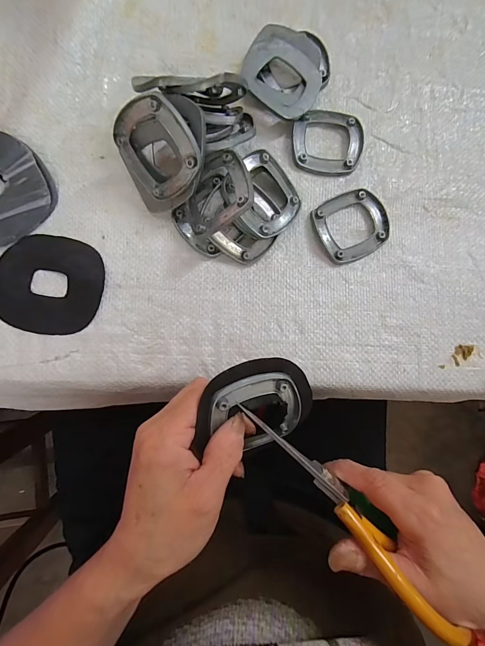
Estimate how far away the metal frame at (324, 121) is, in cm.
28.1
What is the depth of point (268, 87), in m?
0.265
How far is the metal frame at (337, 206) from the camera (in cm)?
27.6
